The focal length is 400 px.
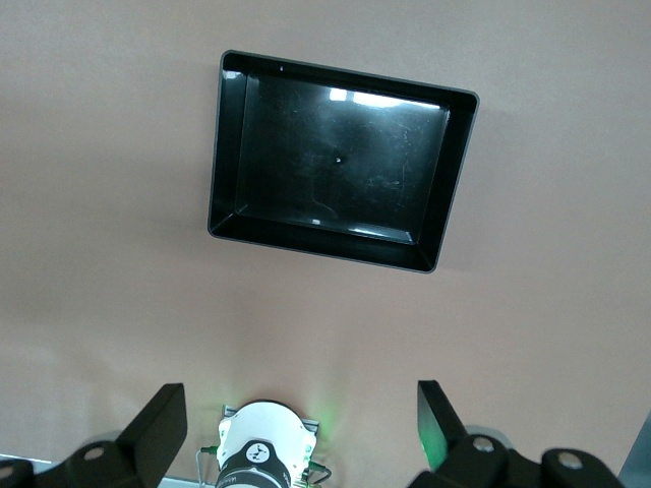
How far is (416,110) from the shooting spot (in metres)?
0.569

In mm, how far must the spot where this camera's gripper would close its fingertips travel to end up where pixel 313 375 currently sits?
578

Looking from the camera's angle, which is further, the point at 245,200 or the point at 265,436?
the point at 265,436

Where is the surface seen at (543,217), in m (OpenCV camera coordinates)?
(0.333, -0.044, 0.603)

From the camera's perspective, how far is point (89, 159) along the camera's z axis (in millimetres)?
619

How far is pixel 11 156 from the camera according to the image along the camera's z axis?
624mm

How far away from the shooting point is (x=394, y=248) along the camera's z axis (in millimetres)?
597

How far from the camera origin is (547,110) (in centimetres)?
55.8

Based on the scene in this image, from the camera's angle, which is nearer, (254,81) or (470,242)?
(254,81)

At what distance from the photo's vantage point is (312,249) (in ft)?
1.784

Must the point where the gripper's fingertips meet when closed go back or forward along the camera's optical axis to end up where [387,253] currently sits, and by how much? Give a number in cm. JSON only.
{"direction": "forward", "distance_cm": 40.9}

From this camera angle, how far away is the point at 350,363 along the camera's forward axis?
70.1 cm

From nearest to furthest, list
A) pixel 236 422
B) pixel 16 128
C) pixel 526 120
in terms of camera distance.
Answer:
1. pixel 526 120
2. pixel 16 128
3. pixel 236 422

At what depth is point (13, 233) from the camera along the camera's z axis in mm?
665

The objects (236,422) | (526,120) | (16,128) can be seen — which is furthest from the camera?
(236,422)

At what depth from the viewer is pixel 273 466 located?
0.631 meters

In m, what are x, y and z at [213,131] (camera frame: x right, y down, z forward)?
(-0.175, -0.173, 0.597)

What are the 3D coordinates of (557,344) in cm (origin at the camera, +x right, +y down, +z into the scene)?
(39.2, 16.8, 66.5)

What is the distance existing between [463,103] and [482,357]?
43.0cm

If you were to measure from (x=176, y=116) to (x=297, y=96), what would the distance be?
0.187 meters

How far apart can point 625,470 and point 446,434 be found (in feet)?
2.937

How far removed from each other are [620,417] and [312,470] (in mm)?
575

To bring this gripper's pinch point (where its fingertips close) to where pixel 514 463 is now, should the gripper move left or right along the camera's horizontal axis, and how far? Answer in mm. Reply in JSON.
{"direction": "right", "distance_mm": 59}

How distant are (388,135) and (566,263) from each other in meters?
0.351

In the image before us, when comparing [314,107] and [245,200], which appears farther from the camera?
[245,200]

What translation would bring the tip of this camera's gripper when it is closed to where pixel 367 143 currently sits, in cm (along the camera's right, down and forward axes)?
(7.0, -21.2, 42.4)

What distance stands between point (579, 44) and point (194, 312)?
0.715 m
